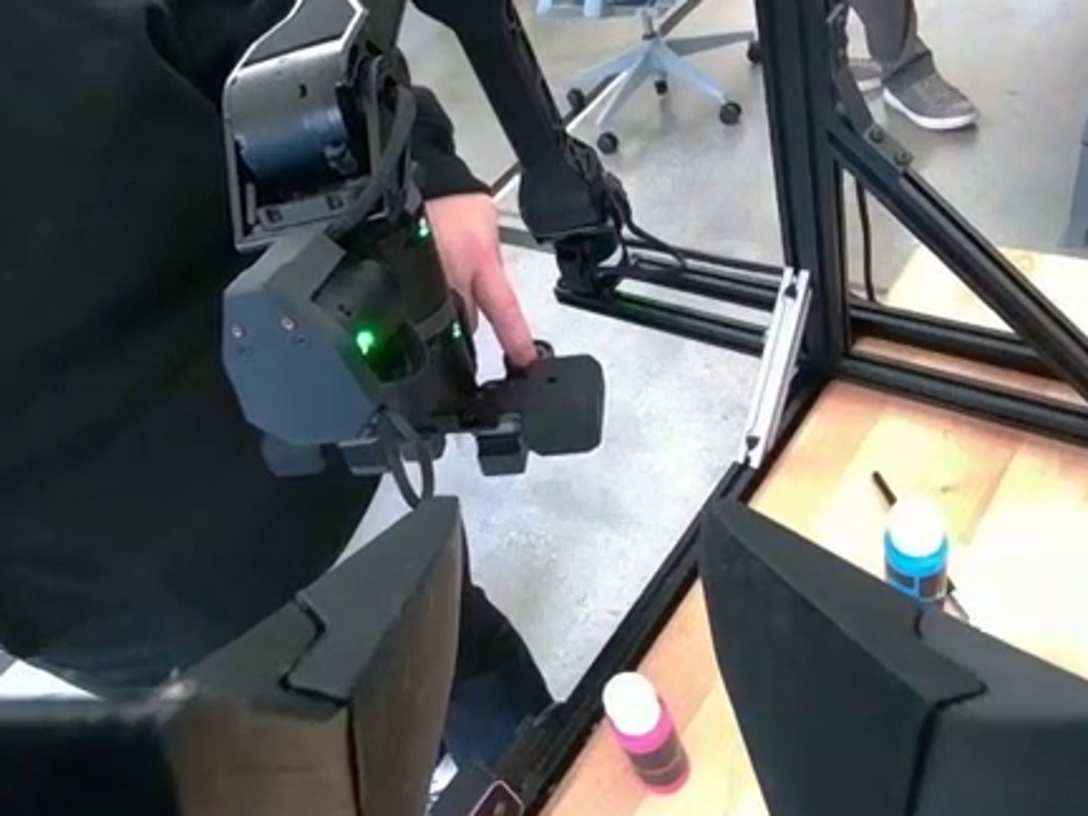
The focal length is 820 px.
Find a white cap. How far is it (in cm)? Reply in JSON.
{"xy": [630, 698], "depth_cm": 43.0}
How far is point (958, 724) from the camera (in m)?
0.056
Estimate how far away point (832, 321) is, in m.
0.628
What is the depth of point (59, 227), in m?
0.418
